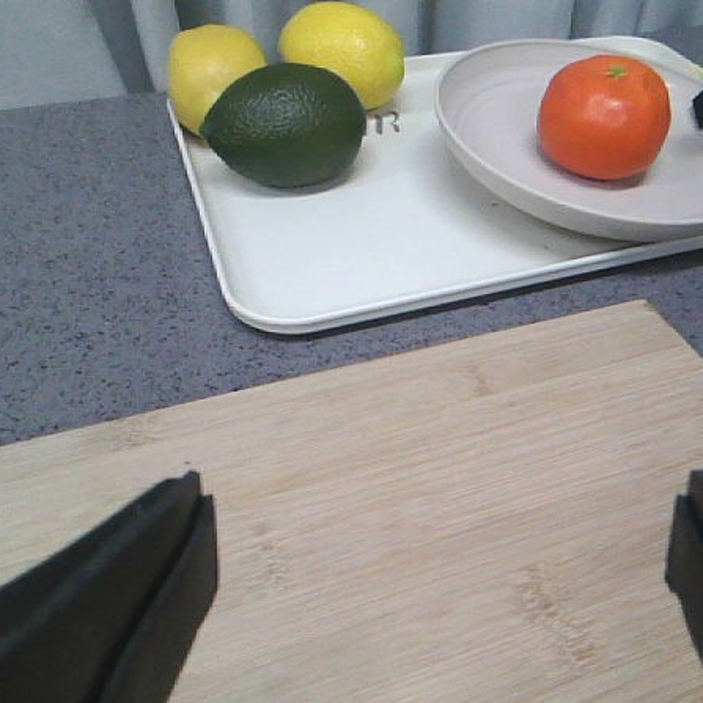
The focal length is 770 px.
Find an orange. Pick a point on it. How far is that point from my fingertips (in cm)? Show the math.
Where the fingertips would meet: at (441, 566), depth ~ 11.6 cm
Orange: at (606, 106), depth ~ 41.4 cm
Ahead = object depth - fingertip depth = 41.4 - 11.6 = 29.8 cm
Right of the fingertips ~ 8.6 cm
Down from the fingertips ~ -16.0 cm
Total distance = sqrt(ahead**2 + right**2 + down**2) = sqrt(29.8**2 + 8.6**2 + (-16.0)**2) = 34.9 cm
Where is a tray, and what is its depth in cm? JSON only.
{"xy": [406, 236], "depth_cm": 41.1}
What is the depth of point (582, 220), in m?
0.38
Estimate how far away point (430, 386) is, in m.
0.31
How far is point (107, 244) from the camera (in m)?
0.39
